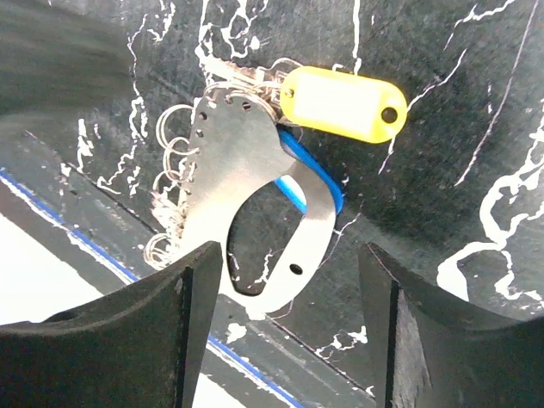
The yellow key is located 0.06 m from the end effector's fingertips.
